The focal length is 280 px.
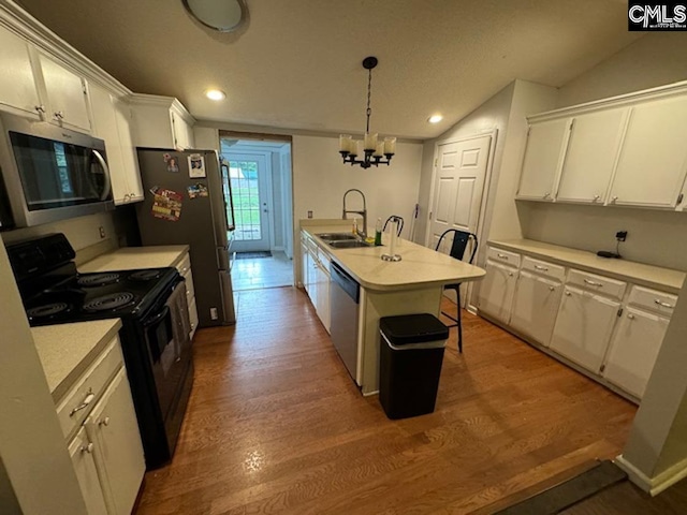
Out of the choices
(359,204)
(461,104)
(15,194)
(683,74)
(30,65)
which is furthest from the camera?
(359,204)

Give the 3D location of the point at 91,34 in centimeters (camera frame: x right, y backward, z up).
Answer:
(-176, -196, 156)

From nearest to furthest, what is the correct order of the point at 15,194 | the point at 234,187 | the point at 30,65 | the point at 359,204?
the point at 15,194 → the point at 30,65 → the point at 359,204 → the point at 234,187

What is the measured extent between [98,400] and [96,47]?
2490 millimetres

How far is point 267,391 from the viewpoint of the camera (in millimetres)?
2086

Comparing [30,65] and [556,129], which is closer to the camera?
[30,65]

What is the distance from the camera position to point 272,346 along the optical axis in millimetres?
2656

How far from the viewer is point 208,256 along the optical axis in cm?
275

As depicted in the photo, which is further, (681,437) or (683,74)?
(683,74)

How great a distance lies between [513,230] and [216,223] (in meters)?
3.20

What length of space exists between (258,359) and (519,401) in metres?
2.07

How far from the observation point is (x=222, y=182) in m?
2.75

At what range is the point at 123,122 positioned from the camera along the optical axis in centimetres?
215

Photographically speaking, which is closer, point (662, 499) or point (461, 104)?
point (662, 499)

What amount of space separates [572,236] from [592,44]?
1666mm

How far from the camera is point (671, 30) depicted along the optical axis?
2.04 metres

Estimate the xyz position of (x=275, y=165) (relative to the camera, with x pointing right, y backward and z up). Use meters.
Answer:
(-1.44, -5.89, 1.93)

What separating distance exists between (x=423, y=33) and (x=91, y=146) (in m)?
2.33

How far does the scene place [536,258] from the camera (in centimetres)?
261

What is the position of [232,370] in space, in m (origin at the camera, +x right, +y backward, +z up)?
(-0.91, -2.30, -0.93)

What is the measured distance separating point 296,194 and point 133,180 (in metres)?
1.89

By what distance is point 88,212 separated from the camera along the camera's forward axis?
1.48m

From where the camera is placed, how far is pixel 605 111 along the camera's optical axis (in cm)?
230
